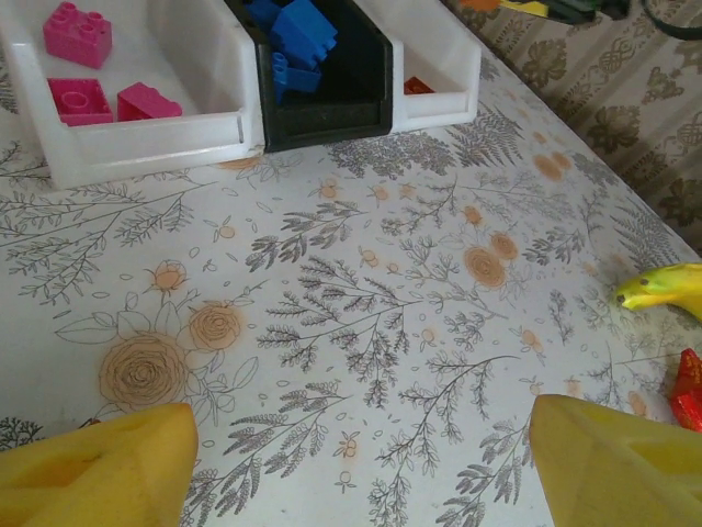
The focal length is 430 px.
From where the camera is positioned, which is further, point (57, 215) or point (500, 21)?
point (500, 21)

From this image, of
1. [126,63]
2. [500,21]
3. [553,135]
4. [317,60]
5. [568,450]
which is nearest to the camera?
[568,450]

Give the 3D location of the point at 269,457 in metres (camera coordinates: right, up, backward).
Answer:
(-0.042, -0.095, -0.210)

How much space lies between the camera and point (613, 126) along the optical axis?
597 mm

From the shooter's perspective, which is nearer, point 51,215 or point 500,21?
point 51,215

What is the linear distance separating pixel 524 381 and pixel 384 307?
0.116 meters

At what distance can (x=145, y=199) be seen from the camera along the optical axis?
0.259 metres

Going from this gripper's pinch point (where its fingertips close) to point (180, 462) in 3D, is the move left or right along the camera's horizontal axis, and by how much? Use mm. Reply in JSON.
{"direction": "left", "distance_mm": 38}

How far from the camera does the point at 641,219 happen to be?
0.524m

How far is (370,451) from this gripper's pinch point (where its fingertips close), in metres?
0.153

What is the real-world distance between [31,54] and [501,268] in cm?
33.5

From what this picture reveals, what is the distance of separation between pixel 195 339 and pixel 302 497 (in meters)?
0.096

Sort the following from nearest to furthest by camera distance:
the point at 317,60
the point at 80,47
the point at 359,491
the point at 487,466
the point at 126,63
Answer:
the point at 359,491 < the point at 487,466 < the point at 80,47 < the point at 126,63 < the point at 317,60

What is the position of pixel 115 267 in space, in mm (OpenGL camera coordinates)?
(-129, -2, -229)

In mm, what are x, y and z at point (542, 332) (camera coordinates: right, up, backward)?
(150, -54, -339)

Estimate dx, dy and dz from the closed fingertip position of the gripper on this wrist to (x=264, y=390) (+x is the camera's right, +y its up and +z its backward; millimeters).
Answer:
(-50, -33, -133)

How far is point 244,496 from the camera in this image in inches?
7.71

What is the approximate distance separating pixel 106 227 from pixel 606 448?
0.253 meters

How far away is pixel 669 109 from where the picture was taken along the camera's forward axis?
544 millimetres

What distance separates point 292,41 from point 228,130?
0.126m

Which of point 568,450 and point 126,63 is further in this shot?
point 126,63

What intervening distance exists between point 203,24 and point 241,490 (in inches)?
10.68

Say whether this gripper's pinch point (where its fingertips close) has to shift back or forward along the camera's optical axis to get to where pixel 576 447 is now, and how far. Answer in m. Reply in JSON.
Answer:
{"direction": "back", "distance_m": 0.018}

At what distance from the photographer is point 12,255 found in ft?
0.693

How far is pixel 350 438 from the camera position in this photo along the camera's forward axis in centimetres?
23.1

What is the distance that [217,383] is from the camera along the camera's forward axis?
219 mm

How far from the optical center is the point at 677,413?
0.333 m
